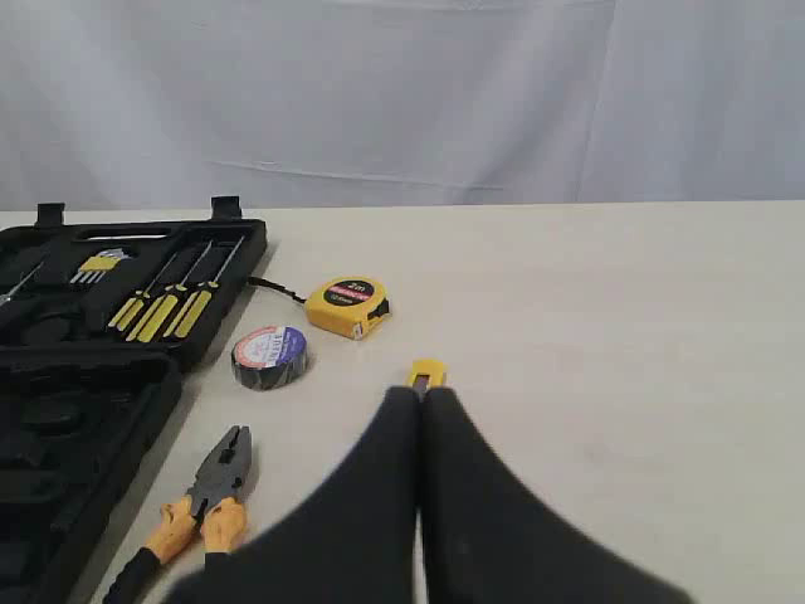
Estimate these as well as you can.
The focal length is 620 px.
Of the pliers and the tape roll, which sits deeper in the scene?

tape roll

Grasp planning: width of the tape roll in inches? Digits only.

2.1

